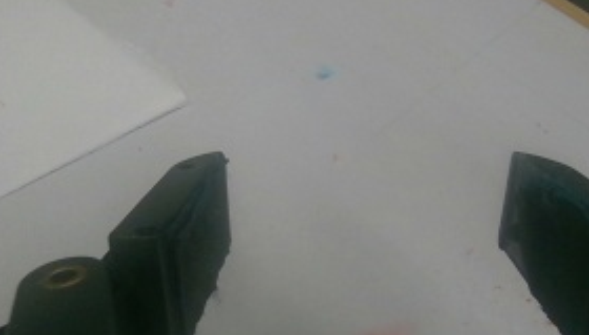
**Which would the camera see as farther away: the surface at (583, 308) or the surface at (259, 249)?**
The surface at (259, 249)

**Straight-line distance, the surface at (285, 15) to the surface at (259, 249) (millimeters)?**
161 mm

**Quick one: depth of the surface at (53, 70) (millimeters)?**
206 mm

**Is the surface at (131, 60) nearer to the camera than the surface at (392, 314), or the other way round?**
The surface at (392, 314)

